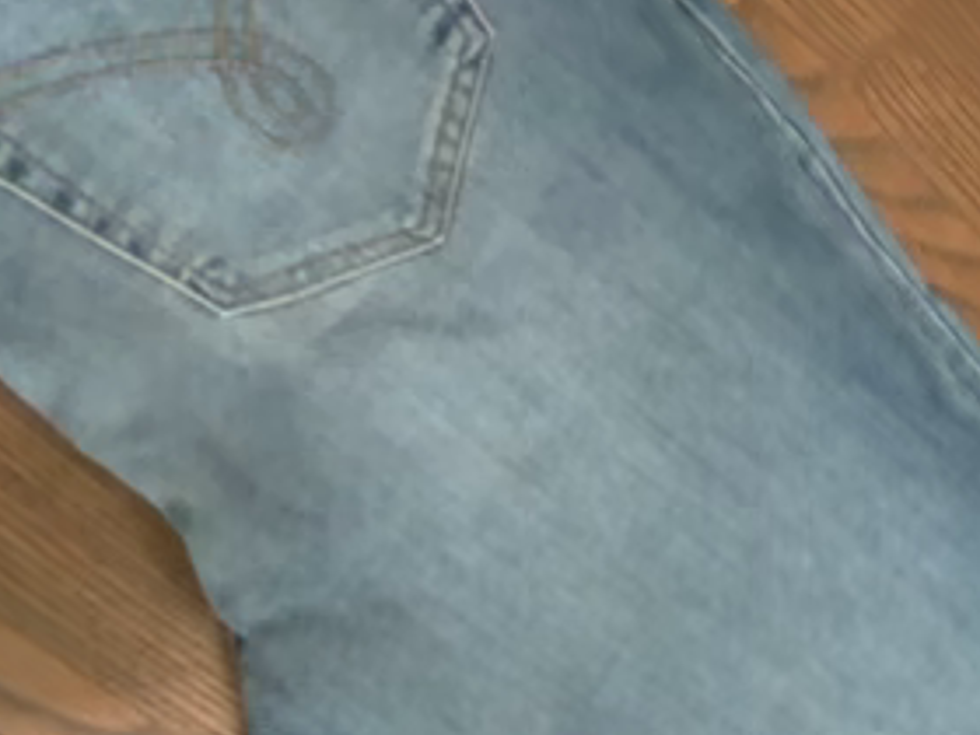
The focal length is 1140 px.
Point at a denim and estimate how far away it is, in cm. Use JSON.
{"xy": [299, 127], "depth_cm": 31.4}
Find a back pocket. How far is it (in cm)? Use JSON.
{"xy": [159, 15], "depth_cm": 30.0}
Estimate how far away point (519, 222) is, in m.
0.337
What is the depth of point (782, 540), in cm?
37.4
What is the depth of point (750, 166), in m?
0.362
